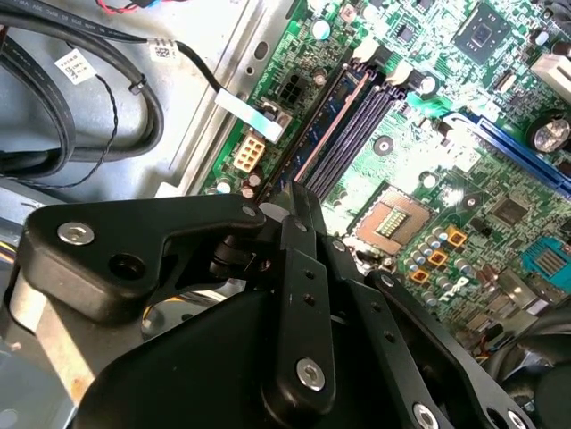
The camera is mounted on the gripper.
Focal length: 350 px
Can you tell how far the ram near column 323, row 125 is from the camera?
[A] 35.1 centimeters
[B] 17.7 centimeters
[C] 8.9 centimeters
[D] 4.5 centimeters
[B] 17.7 centimeters
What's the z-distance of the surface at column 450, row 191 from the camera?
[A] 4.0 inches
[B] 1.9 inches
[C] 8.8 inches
[C] 8.8 inches
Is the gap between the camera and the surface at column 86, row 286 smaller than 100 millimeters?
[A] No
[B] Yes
[B] Yes
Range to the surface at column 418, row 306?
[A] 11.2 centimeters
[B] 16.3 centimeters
[A] 11.2 centimeters
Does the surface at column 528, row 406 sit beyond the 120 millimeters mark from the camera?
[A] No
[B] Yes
[B] Yes
